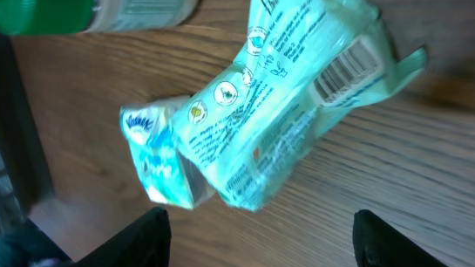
[request] At what distance from the camera does the packet at (315, 68) appear?
Options: 68 mm | 112 mm
[reply] 112 mm
[request] Tell me the horizontal and vertical moves to align the end effector with the jar lid.
Options: left 83 mm; up 67 mm | left 83 mm; down 67 mm | right 83 mm; down 67 mm | right 83 mm; up 67 mm
[reply] left 83 mm; up 67 mm
[request] To center the gripper on the packet at (315, 68), go left or right?
Options: left | right
[reply] right
